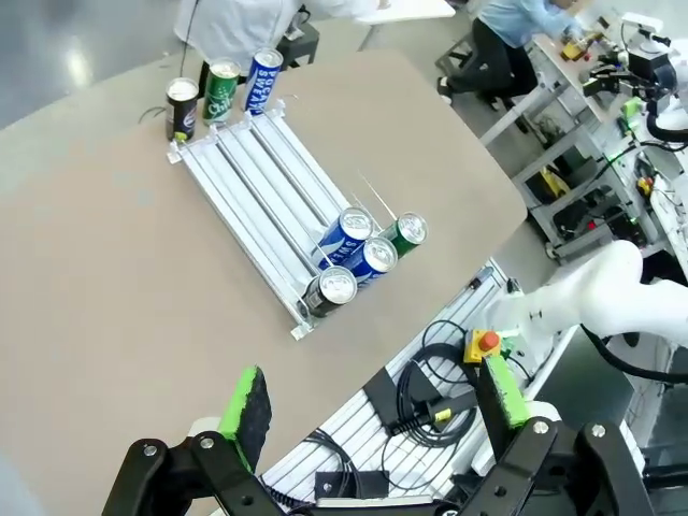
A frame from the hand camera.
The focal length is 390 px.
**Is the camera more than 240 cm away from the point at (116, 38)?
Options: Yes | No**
No

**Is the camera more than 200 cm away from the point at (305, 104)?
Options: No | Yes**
No

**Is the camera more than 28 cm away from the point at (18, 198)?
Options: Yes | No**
Yes

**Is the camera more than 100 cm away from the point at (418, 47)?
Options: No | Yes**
Yes

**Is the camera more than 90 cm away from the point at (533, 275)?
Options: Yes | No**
Yes

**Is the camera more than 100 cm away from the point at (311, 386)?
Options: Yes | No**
No

